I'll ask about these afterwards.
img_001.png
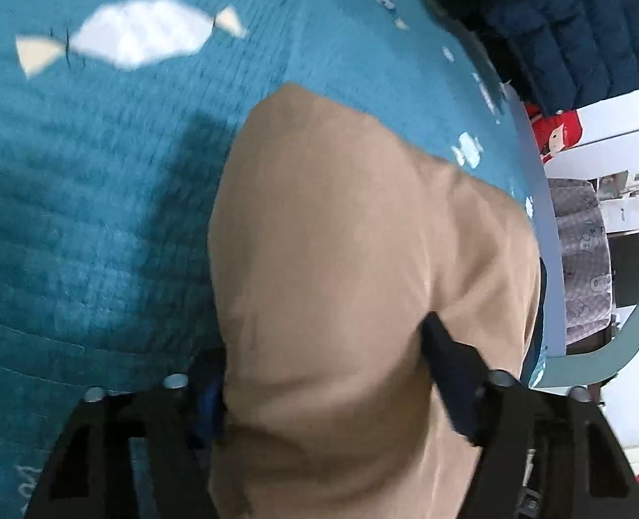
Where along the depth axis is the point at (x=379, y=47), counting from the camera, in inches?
12.1 in
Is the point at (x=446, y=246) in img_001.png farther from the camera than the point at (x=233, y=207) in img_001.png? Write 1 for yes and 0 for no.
1
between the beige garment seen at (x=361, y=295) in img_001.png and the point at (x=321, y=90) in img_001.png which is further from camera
the point at (x=321, y=90) in img_001.png
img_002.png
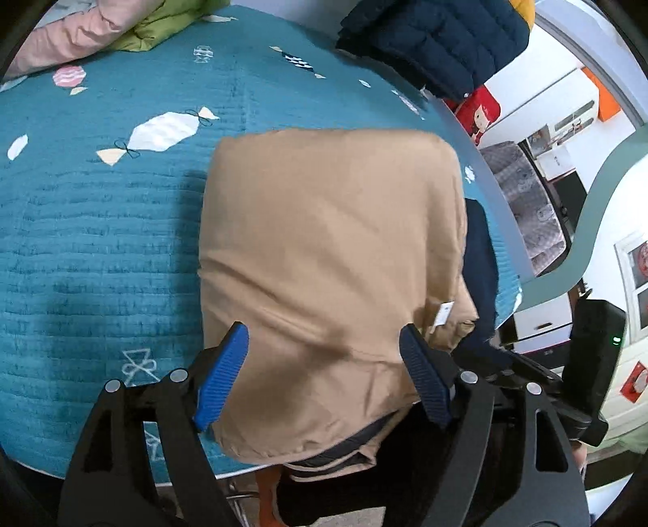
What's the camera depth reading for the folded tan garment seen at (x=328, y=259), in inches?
6.1 in
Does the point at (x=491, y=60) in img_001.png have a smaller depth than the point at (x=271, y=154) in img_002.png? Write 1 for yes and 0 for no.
0
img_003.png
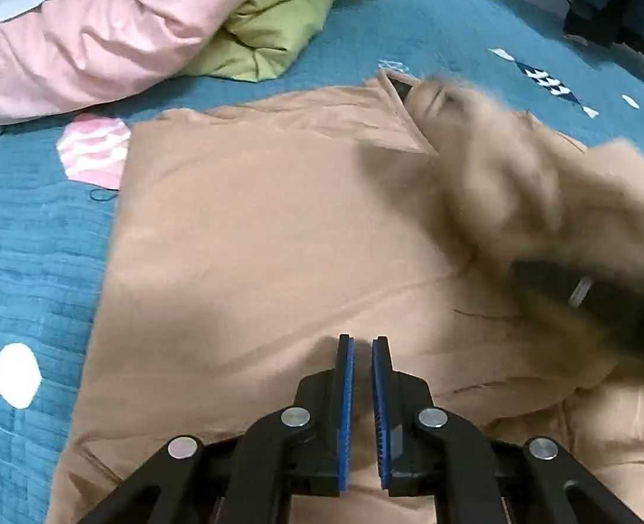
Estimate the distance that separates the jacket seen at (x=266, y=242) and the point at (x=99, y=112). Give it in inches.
8.8 in
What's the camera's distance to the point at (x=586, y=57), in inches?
19.1 in
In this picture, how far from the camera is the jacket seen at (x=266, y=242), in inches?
6.4 in
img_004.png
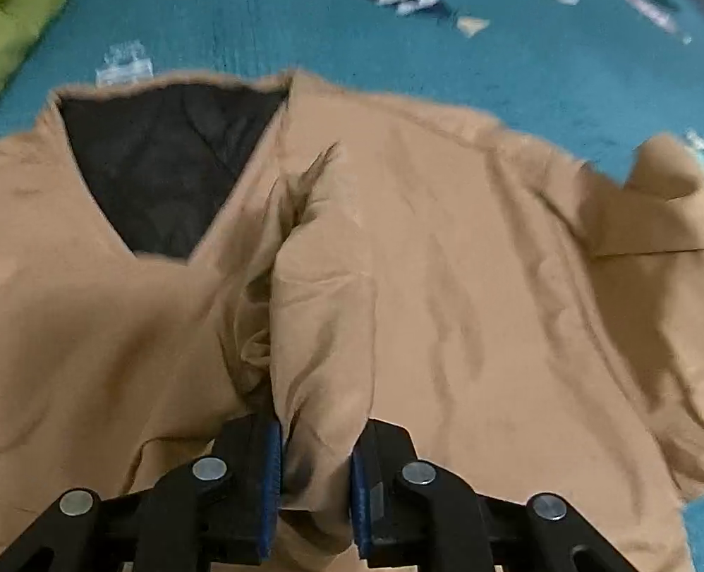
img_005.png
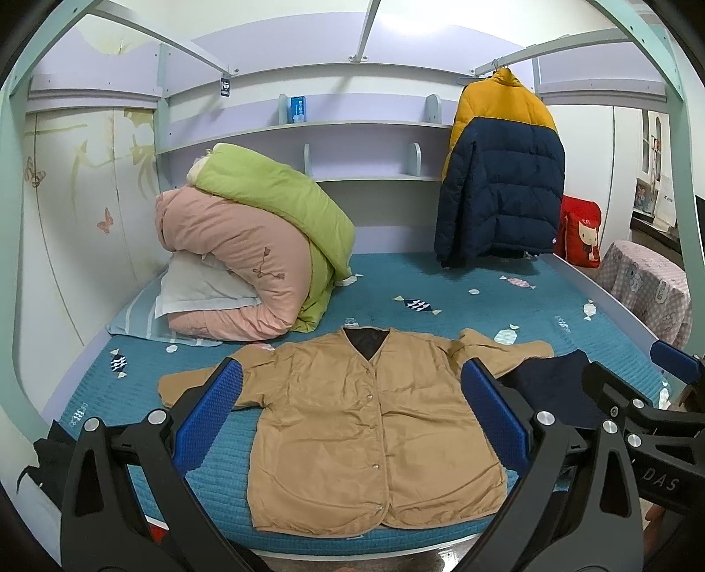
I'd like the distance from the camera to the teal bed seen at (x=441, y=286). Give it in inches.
40.3 in
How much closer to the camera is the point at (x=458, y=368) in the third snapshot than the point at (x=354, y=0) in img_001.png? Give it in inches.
6.1 in
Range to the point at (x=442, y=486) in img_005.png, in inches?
13.8 in
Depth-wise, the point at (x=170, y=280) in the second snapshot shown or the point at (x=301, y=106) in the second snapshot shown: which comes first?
the point at (x=170, y=280) in the second snapshot shown
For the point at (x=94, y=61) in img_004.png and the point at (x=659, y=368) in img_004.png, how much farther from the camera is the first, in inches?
3.0 in
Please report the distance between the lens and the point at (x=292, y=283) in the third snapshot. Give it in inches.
6.0 in
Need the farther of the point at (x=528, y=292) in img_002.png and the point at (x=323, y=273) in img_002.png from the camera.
the point at (x=528, y=292) in img_002.png
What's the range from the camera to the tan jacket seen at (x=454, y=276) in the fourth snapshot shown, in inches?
7.6 in
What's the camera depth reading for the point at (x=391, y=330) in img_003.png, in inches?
5.7 in
